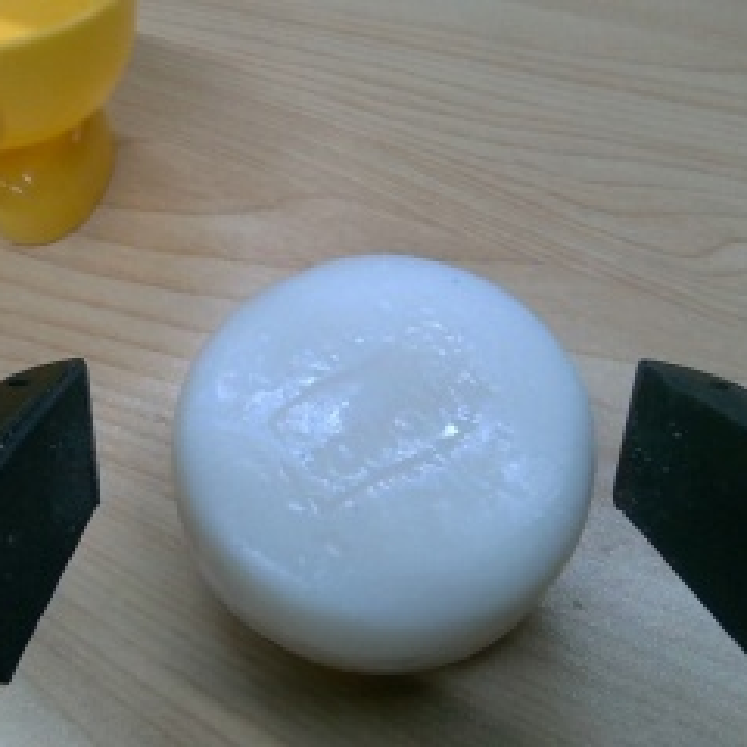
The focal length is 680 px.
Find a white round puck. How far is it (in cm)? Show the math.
Location: (384, 459)
Opposite edges: (384, 256), (384, 673)
Apparent size = 673 - 256 = 417 px
True size: about 6.5 cm
Depth = focal length * true size / apparent size = 680 * 6.5 / 417 = 10.6 cm
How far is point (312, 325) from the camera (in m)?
0.109
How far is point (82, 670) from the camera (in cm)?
11.9
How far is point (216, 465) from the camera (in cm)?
9.8
